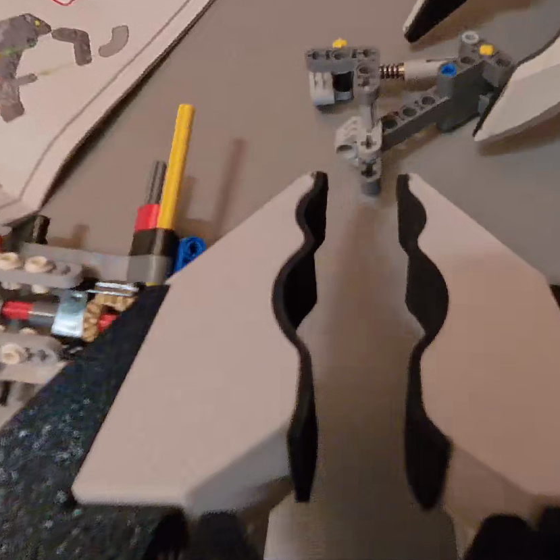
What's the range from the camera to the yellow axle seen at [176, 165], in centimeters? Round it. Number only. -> 17
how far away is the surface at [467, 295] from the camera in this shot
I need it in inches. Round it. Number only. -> 4
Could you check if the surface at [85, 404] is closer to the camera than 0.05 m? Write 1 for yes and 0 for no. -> 0
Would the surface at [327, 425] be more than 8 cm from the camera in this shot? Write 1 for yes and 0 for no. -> 1
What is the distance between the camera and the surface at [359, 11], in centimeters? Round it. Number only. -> 21
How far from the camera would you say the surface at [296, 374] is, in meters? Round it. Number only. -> 0.08
